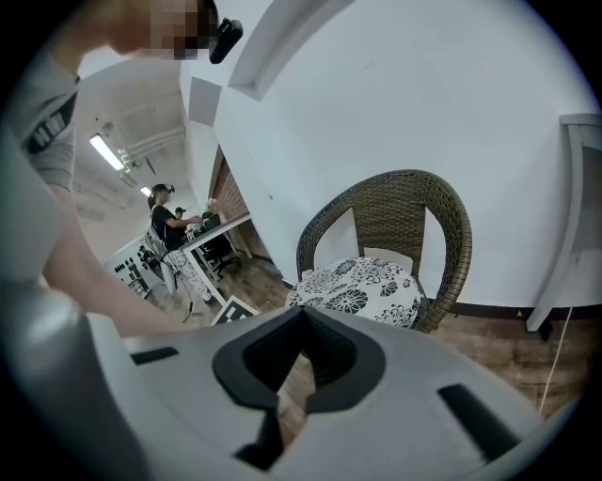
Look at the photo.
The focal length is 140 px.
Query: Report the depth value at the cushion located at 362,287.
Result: 14.9 inches.
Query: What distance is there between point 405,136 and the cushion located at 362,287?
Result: 19.0 inches.
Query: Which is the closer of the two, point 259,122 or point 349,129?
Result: Point 349,129.
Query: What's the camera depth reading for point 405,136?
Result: 12.7 inches.
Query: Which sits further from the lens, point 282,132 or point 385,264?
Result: Point 282,132.
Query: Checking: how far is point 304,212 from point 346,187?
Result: 12.2 inches.
